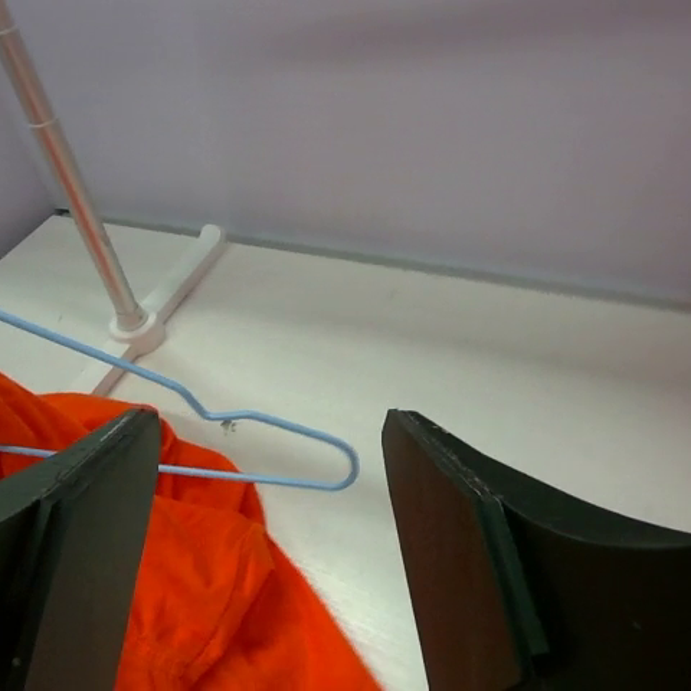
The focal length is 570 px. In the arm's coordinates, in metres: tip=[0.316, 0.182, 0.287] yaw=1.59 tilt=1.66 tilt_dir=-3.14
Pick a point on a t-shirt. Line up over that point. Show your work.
T-shirt: at (226, 618)
Spot straight below the gripper: below the image
Offset right in the image ≈ -0.078 m
Offset up in the image ≈ 0.050 m
Image right, in the arm's axes = (cos(yaw), sin(yaw)) = (cos(1.59), sin(1.59)) = (-0.019, 1.000)
Image up, in the arm's axes = (-sin(yaw), cos(yaw)) = (-1.000, -0.019)
Move = offset right × image right + offset up × image up = -0.078 × (-0.019, 1.000) + 0.050 × (-1.000, -0.019) = (-0.049, -0.079) m
Target = tip + move = (0.316, 0.182) + (-0.049, -0.079) = (0.267, 0.103) m
Length of the move = √((-0.049)² + (-0.079)²) = 0.093 m
Already lined up (within 0.02 m)? 0.093 ≥ 0.02, so no
